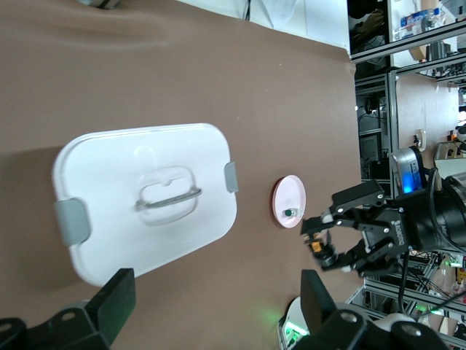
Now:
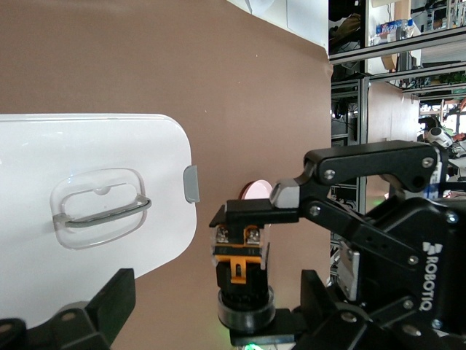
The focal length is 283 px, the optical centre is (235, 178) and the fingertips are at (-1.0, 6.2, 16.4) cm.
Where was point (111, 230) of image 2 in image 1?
[174, 213]
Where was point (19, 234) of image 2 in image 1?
[116, 213]
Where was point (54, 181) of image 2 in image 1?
[135, 177]
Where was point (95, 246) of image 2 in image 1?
[164, 224]
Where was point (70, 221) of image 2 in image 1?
[147, 205]
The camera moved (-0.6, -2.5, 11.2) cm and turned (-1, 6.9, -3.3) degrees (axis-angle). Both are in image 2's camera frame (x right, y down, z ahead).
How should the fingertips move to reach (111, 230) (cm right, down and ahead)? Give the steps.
Same point in image 1: (174, 213)
Lens distortion: small
Without the rotation = (174, 213) rotated by (1, -6.9, 3.3) degrees = (136, 204)
Disparity in y = 204 - 230 = -26 px
Pixels from centre = 204 - 178 = 26 px
Depth = (focal length * move down - pixels from centre * move ahead) / disparity = (283 * (-2.5) - 26 * 11.2) / (-26) = (-707.5 - 291.2) / (-26) = -998.7 / (-26) = 38.4 cm
Right of the camera ~ -17.0 cm
Down from the camera ~ 7.2 cm
From the fingertips = (right, down, depth) - fingertips = (-17.0, 7.2, 38.4) - (-1.0, 6.2, 16.4) = (-16.0, 1.0, 22.0) cm
If I closed now, would that point be between the fingertips? no
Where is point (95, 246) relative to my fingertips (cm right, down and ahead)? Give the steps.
Same point in image 1: (164, 224)
Lens distortion: small
Without the rotation = (164, 224) rotated by (1, -6.9, 3.3) degrees = (124, 215)
Disparity in y = 215 - 246 = -31 px
Pixels from centre = 215 - 178 = 37 px
Depth = (focal length * move down - pixels from centre * move ahead) / disparity = (283 * (-2.5) - 37 * 11.2) / (-31) = (-707.5 - 414.4) / (-31) = -1121.9 / (-31) = 36.2 cm
Right of the camera = (x - centre x) * depth / focal length = (95 - 235) * 36.2 / 283 = -17.9 cm
Down from the camera = (y - centre y) * depth / focal length = (246 - 178) * 36.2 / 283 = 8.7 cm
From the fingertips = (right, down, depth) - fingertips = (-17.9, 8.7, 36.2) - (-1.0, 6.2, 16.4) = (-16.9, 2.5, 19.8) cm
If I closed now, would that point be between the fingertips? no
